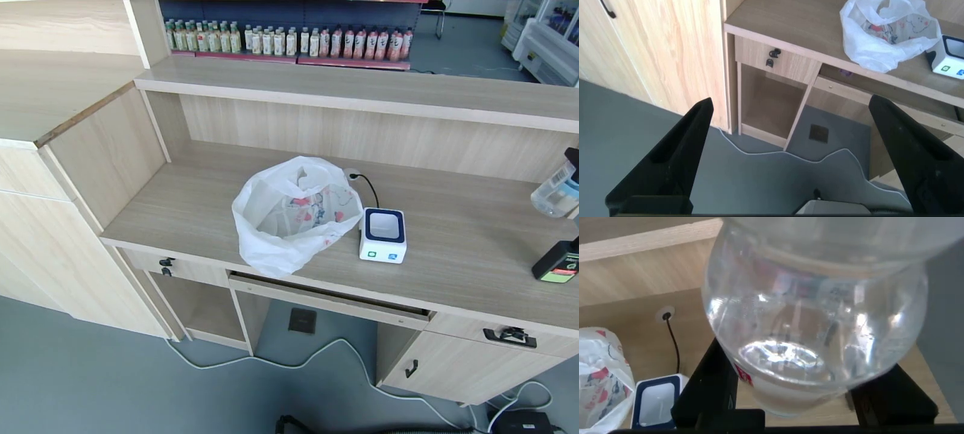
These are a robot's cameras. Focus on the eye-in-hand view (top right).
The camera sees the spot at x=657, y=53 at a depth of 81cm.
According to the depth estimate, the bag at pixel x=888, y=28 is 71cm from the camera.
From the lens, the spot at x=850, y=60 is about 59cm away.
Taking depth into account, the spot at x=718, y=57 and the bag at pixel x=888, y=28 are 62cm apart.
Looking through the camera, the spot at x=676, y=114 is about 122cm away.
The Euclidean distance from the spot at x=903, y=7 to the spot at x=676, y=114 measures 122cm.
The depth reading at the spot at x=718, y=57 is 73cm.
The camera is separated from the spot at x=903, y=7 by 67cm.
